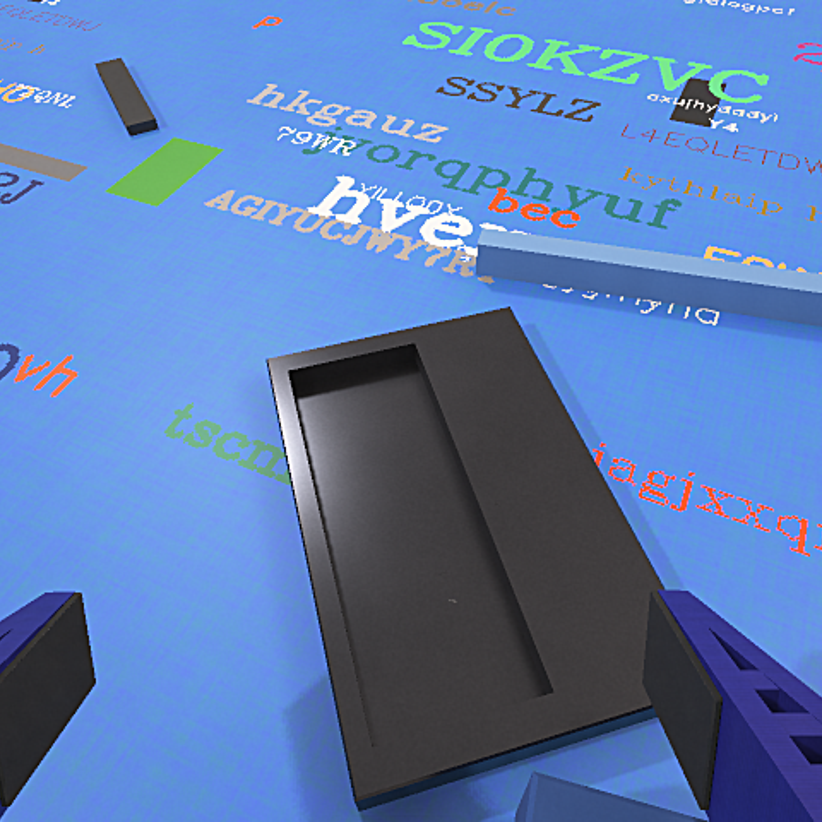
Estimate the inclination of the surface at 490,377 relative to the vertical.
90°
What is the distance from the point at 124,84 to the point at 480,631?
28.4 centimeters
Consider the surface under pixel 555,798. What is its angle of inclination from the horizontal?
0°
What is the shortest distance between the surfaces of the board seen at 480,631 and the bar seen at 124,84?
15.6 centimeters
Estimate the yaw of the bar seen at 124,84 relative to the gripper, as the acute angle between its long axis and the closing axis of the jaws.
62°
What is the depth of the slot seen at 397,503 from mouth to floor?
0.7 centimeters
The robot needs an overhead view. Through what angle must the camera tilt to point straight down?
40°
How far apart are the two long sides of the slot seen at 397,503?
3.5 centimeters
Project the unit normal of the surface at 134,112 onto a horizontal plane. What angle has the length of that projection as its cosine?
90°
